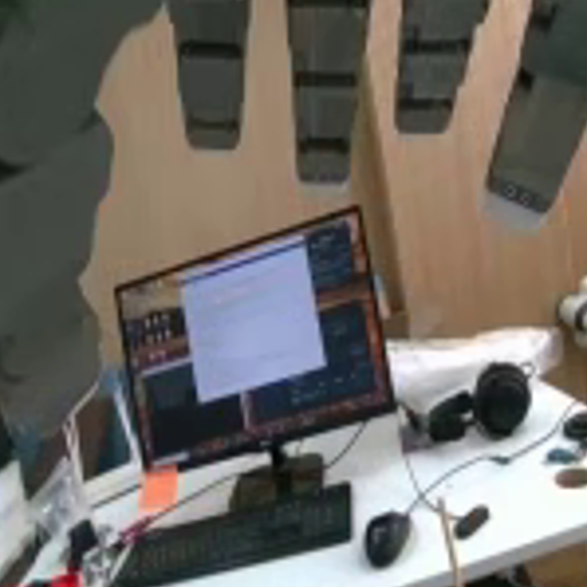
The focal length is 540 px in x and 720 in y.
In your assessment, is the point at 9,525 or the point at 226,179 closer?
the point at 9,525

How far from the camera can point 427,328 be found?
2196mm

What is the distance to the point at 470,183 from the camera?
98.26 inches

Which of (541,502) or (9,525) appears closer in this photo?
(541,502)

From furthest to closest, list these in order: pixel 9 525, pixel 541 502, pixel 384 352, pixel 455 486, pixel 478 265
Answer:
pixel 478 265 → pixel 9 525 → pixel 384 352 → pixel 455 486 → pixel 541 502

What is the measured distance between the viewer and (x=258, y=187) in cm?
274.3

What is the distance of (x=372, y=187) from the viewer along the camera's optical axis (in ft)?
8.923

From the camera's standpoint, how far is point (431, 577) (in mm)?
739

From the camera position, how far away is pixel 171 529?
3.458 feet

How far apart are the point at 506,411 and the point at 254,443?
0.496m

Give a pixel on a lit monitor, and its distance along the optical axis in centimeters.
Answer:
[250,344], 110.8 centimeters

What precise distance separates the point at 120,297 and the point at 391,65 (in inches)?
69.43

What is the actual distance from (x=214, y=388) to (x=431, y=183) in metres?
1.670

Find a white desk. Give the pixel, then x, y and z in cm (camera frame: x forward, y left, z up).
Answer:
(301, 581), at (81.2, -1.2, -33.2)

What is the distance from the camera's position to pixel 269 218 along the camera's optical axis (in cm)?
275.2

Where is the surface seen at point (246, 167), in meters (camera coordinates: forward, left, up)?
(2.736, 0.238, 0.476)

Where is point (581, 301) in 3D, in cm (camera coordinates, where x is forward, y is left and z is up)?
(242.3, -129.6, -2.8)

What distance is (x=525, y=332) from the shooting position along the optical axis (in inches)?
48.68

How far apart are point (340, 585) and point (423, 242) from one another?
1.864m
